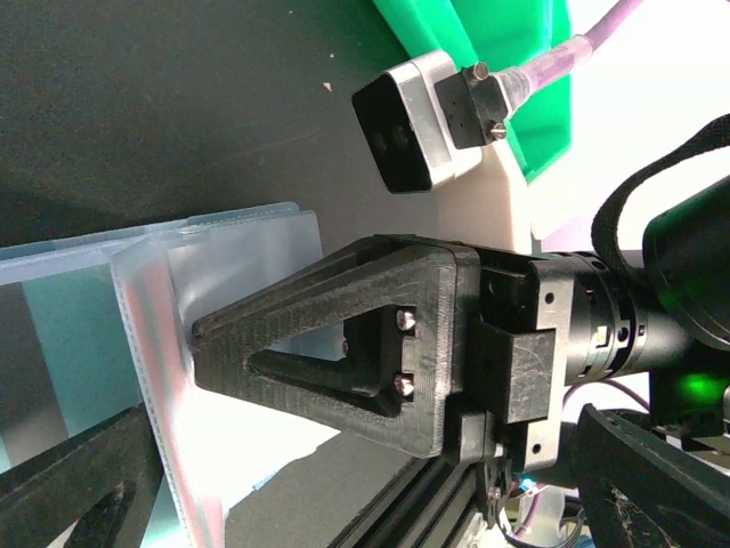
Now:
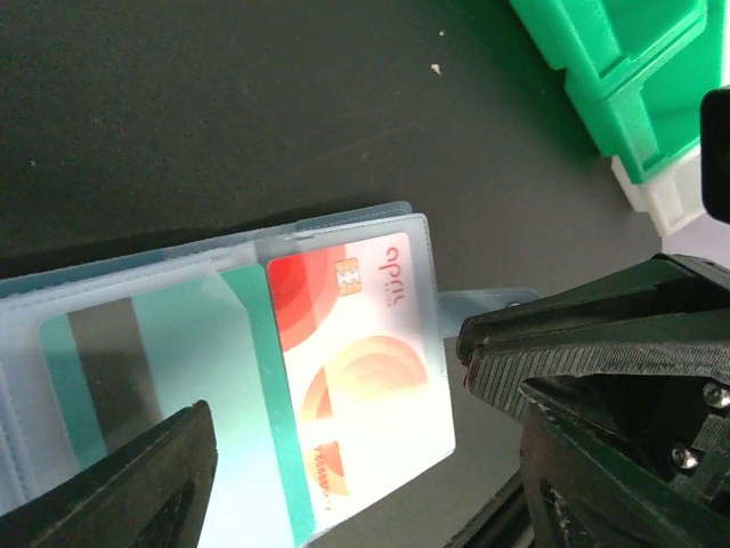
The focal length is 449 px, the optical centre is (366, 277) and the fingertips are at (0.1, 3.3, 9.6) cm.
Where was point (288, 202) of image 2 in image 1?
[190, 199]
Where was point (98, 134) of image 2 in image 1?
[3, 130]
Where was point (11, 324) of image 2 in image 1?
out of view
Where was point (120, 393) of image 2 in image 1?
[19, 375]
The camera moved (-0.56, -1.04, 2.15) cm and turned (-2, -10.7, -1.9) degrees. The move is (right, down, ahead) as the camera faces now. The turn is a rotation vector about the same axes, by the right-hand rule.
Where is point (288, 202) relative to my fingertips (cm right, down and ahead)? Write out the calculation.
Match in image 1: (190, 199)
Lens distortion: small
With the camera's turn undone = (190, 199) rotated by (2, 10.7, 1.9) degrees = (283, 183)
Shift in y = 183 - 202 = -19 px
Pixels from centre = 183 - 277 = -94 px
Depth = (focal length * move down - pixels from centre * move ahead) / shift = (449 * (-1.04) - (-94) * 2.15) / (-19) = (-466.96 - (-202.1)) / (-19) = -264.86 / (-19) = 13.9 cm
Right of the camera = (x - centre x) * depth / focal length = (288 - 366) * 13.9 / 449 = -2.4 cm
Down from the camera = (y - centre y) * depth / focal length = (202 - 277) * 13.9 / 449 = -2.3 cm
From the fingertips = (right, down, depth) - fingertips = (-2.4, -2.3, 13.9) - (0.1, 3.3, 9.6) = (-2.5, -5.6, 4.3) cm
Would the fingertips close on that exact spot? no
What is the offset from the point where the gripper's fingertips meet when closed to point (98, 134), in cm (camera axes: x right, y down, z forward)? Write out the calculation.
Match in image 1: (3, 130)
Lens distortion: small
With the camera's turn undone = (3, 130) rotated by (2, 10.7, 1.9) degrees = (126, 121)
Shift in x = 126 - 98 = 28 px
Pixels from centre = 126 - 366 = -240 px
Depth = (focal length * move right - pixels from centre * move ahead) / shift = (449 * (-0.56) - (-240) * 2.15) / 28 = (-251.44 - (-516)) / 28 = 264.56 / 28 = 9.4 cm
Right of the camera = (x - centre x) * depth / focal length = (98 - 366) * 9.4 / 449 = -5.6 cm
Down from the camera = (y - centre y) * depth / focal length = (134 - 277) * 9.4 / 449 = -3.0 cm
From the fingertips = (right, down, depth) - fingertips = (-5.6, -3.0, 9.4) - (0.1, 3.3, 9.6) = (-5.7, -6.3, -0.2) cm
Would the fingertips close on that exact spot? no
